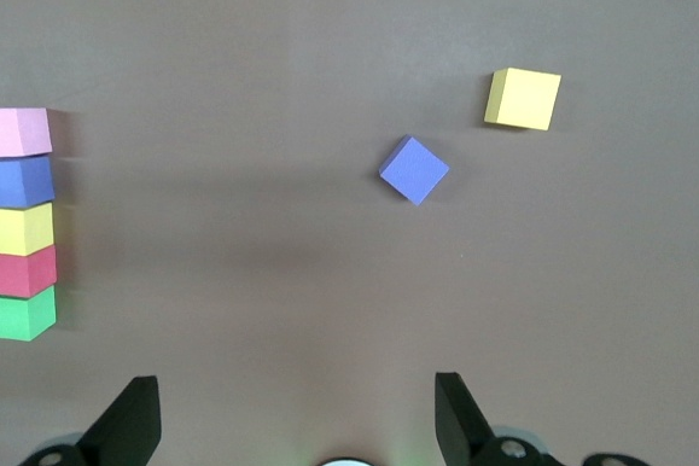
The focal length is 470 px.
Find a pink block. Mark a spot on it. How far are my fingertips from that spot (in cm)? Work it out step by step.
Where the fingertips would meet: at (298, 382), depth ≈ 16.4 cm
Pink block: at (7, 132), depth ≈ 58.0 cm
Forward = object depth − fingertip depth = 58.0 − 16.4 = 41.6 cm
Right of the fingertips ≈ -39.2 cm
Down from the fingertips ≈ -16.0 cm
Distance = √(forward² + right² + down²) = √(41.6² + (-39.2)² + (-16.0)²) = 59.4 cm
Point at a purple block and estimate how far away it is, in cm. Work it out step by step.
Position in the image: (413, 170)
Edge pixels: (392, 153), (433, 187)
Apparent span = √((433 − 392)² + (187 − 153)²) = 53 px
Actual span ≈ 6.4 cm
Distance from the camera = focal length × actual span / apparent span = 470 × 6.4 / 53 = 56.8 cm
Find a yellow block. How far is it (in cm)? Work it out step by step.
Position in the image: (523, 94)
Edge pixels: (518, 125), (527, 70)
Apparent span = √((527 − 518)² + (125 − 70)²) = 56 px
Actual span ≈ 6.2 cm
Distance from the camera = focal length × actual span / apparent span = 470 × 6.2 / 56 = 52.0 cm
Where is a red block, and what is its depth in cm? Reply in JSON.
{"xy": [13, 275], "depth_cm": 62.5}
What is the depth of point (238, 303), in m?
0.680
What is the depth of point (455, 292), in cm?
65.3
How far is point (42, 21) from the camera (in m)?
0.609
